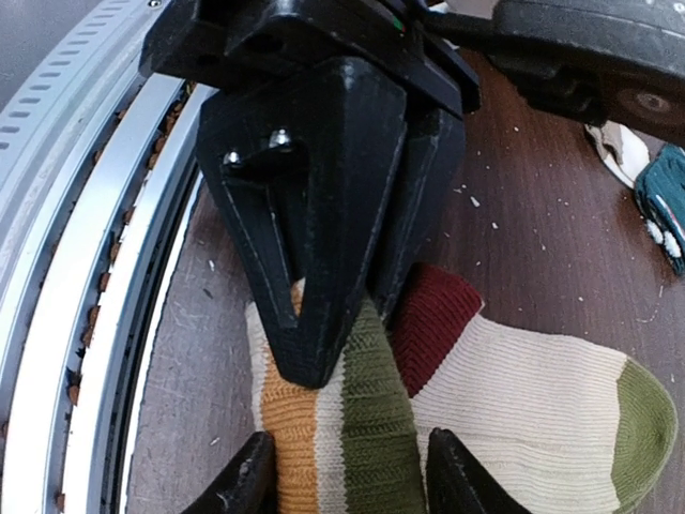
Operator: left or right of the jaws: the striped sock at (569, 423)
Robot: Right.
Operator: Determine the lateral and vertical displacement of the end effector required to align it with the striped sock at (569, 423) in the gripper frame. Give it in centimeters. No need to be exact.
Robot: Right by 10 cm / down by 3 cm.
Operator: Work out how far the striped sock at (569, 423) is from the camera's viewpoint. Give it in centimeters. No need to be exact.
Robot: 13 cm.
